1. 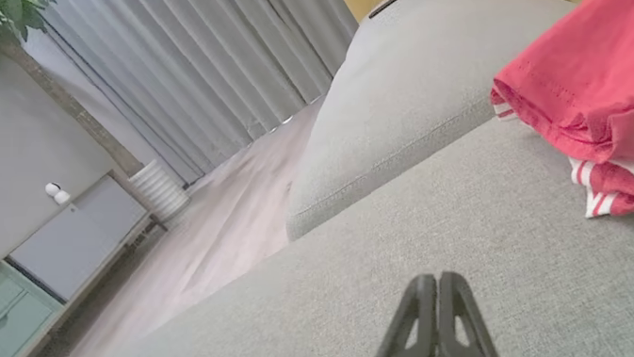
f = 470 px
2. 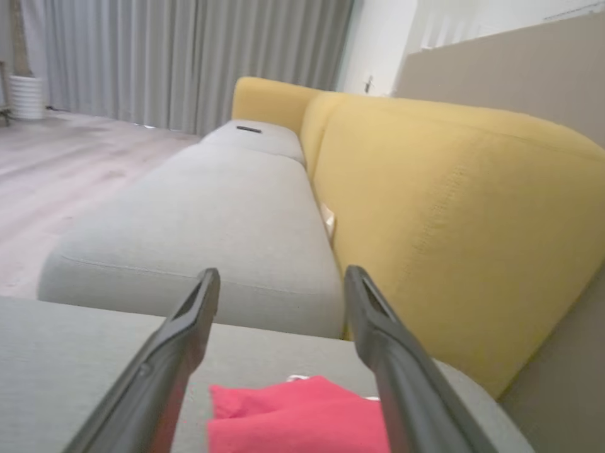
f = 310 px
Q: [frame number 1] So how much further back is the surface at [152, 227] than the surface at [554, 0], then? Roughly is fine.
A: 2.9 metres more distance.
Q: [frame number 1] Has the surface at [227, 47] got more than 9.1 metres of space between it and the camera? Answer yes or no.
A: No
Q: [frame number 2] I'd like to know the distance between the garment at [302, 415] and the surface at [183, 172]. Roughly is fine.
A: My estimate is 0.8 metres.
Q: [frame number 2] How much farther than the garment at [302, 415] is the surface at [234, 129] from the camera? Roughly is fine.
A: About 1.7 metres further away.
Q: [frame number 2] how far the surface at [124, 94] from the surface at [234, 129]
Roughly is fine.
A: They're about 2.3 metres apart.
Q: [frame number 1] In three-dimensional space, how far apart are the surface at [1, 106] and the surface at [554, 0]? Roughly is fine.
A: Somewhere around 3.5 metres.
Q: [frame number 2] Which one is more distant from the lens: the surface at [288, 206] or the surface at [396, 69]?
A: The farther one is the surface at [396, 69].
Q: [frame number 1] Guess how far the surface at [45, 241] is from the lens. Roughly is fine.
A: The camera is 2.6 metres from the surface at [45, 241].
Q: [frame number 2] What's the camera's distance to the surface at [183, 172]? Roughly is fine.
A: It's 0.9 metres away.
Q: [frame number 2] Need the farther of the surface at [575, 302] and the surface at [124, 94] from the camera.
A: My answer is the surface at [124, 94].
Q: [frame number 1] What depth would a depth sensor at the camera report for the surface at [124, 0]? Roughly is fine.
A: It's about 3.9 metres away.
